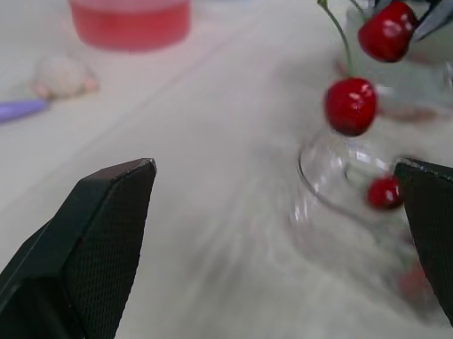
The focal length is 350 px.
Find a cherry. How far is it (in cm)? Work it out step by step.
Location: (385, 35)
Edges: (374, 16), (407, 49)
Apparent size = √((407 − 374)² + (49 − 16)²) = 47 px
True size ≈ 2.3 cm
Distance from the camera = focal length × true size ÷ apparent size = 350 × 2.3 ÷ 47 = 17.1 cm
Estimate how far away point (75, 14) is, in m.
0.440
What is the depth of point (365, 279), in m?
0.244
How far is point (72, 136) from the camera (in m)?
0.328
